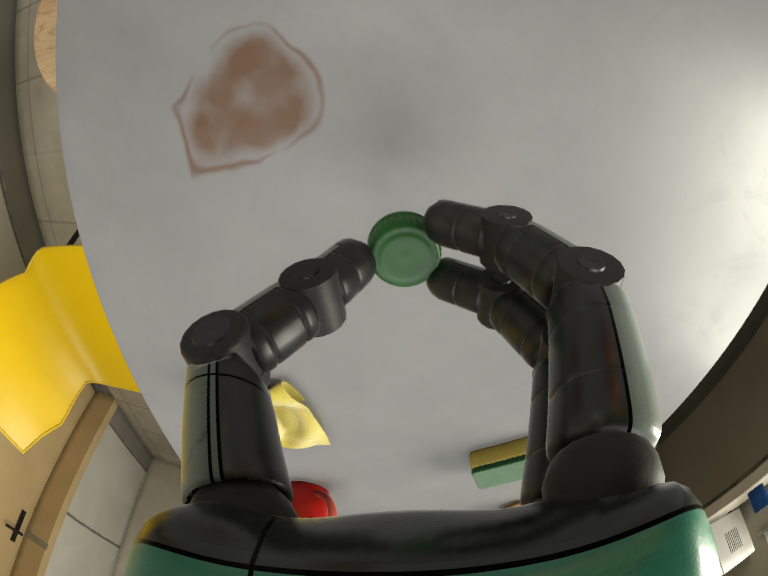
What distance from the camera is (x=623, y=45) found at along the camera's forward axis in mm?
148

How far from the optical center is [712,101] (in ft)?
0.509

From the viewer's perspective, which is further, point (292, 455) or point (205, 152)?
point (292, 455)

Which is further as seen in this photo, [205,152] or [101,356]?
[101,356]

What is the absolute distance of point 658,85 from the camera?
6.25 inches

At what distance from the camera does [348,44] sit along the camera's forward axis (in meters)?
0.163

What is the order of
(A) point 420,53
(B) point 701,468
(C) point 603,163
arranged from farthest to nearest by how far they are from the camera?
1. (B) point 701,468
2. (C) point 603,163
3. (A) point 420,53

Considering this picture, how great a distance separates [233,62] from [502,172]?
179 millimetres

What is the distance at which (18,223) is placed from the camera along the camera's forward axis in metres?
0.850

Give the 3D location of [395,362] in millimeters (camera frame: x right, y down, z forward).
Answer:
(10, 65, 302)

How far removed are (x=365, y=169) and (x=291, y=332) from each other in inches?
5.61

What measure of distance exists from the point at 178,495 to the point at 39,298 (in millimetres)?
2055

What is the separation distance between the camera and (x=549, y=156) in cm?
19.7

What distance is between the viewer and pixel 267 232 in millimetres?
232

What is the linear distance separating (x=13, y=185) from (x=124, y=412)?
5.063ft

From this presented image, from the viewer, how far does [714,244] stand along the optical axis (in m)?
0.224

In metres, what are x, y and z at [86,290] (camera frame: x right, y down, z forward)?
(-0.690, 0.006, 0.610)

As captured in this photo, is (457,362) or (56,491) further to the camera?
(56,491)

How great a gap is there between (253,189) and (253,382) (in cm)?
17.4

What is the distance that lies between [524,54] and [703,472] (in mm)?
2282

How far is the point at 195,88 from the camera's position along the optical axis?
172 mm

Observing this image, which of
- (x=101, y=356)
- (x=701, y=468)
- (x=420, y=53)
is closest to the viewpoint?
(x=420, y=53)

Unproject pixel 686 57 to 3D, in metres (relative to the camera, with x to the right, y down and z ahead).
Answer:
(0.212, -0.161, 0.142)
